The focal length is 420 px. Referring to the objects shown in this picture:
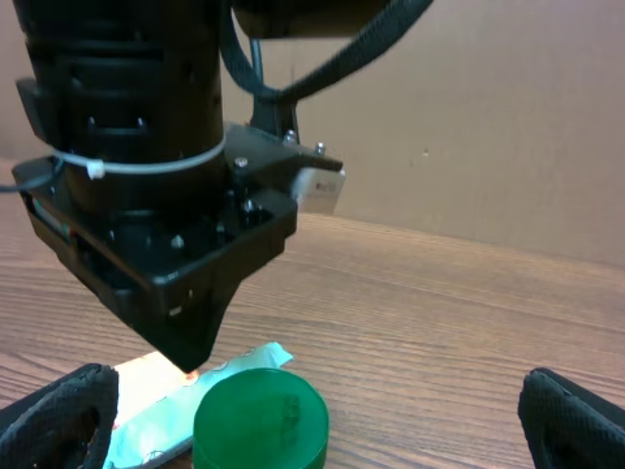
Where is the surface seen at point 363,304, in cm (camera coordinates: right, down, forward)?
(5.5, 7.4, 44.7)

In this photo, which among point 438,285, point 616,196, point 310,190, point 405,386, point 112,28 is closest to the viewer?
point 112,28

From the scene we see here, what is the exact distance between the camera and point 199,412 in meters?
0.20

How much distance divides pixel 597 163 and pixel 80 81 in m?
0.61

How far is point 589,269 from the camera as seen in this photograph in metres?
0.57

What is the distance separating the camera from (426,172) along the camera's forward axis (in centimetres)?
59.2

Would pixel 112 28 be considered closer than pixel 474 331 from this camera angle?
Yes

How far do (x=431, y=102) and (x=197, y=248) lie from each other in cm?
49.4

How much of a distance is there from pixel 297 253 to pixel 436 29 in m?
0.33

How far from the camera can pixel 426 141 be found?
576mm

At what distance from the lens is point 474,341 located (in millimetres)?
406

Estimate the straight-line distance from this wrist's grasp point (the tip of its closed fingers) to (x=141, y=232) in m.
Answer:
0.08

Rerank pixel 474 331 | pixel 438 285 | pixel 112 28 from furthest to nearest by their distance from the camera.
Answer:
1. pixel 438 285
2. pixel 474 331
3. pixel 112 28

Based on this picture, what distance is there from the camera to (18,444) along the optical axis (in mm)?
67

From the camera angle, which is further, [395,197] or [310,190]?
[395,197]

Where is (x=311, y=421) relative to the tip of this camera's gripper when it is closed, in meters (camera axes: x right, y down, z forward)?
(-0.002, 0.057, 0.112)

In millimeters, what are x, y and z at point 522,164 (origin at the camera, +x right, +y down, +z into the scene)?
(284, -94, 562)

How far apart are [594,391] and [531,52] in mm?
391

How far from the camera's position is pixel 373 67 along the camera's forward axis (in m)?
0.55

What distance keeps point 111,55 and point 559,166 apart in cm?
58.5

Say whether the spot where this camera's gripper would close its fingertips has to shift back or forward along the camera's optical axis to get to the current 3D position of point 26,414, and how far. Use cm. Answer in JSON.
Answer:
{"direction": "back", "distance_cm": 2.5}

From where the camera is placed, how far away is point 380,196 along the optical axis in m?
0.62

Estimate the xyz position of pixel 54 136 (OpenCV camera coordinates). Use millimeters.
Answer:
(-77, -29, 127)

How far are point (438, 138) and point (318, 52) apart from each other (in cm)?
19.8

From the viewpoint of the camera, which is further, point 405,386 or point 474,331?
point 474,331

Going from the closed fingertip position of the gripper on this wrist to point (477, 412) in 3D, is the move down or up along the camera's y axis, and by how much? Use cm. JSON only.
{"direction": "down", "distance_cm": 10.5}

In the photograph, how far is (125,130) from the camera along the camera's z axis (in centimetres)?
12.4
